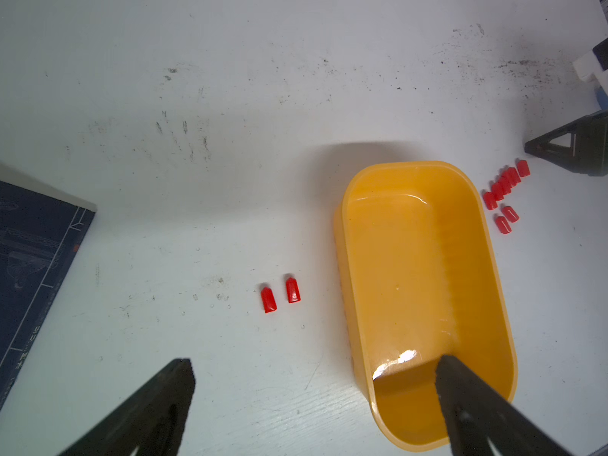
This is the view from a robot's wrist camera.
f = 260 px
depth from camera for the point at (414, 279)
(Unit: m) Around 0.311m
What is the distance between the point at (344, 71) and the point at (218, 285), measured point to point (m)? Around 0.299m
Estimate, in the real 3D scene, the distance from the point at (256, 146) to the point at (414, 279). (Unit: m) Around 0.242m
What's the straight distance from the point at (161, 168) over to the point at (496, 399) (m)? Around 0.303m
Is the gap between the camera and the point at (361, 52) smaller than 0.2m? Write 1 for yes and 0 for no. 0
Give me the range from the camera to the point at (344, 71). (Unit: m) Around 0.339m
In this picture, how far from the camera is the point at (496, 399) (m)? Around 0.068m
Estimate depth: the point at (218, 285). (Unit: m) Around 0.266m
